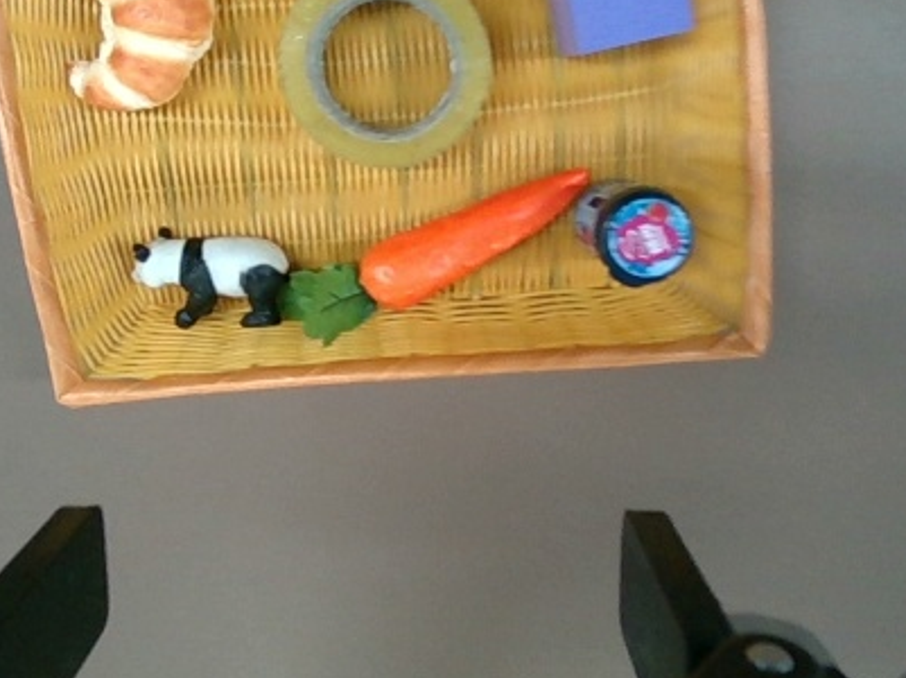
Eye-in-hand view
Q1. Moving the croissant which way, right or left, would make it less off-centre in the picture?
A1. Right

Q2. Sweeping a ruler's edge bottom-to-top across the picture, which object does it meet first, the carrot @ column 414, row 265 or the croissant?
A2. The carrot

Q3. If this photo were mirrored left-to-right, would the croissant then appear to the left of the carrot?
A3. No

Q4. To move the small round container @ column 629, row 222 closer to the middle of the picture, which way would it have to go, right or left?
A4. Left

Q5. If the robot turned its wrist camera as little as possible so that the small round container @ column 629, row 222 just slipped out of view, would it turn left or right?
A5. Left

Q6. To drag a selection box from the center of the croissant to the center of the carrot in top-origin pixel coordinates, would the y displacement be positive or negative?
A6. Positive

